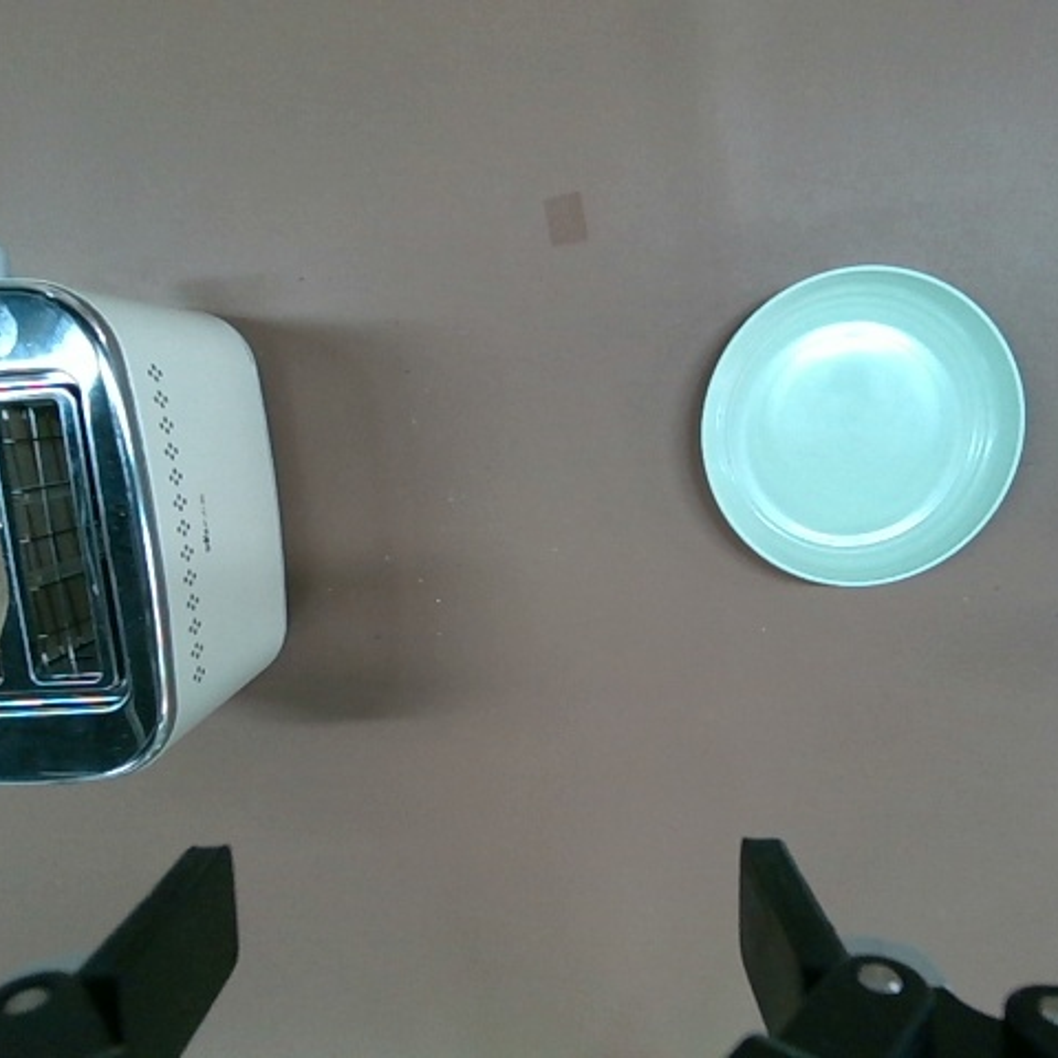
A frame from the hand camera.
Panning which way, left or right, would carry the mint-green plate at (865, 402) out of view before it ever reaches the centre?
Answer:
left
If this photo were cropped to just its right half, would most of the mint-green plate at (865, 402) survive the crop?
Answer:
yes
With 12 o'clock as straight ahead, which is closer to the direction of the toaster for a viewer at the camera looking where it looks: 9 o'clock or 3 o'clock?
Answer:
9 o'clock
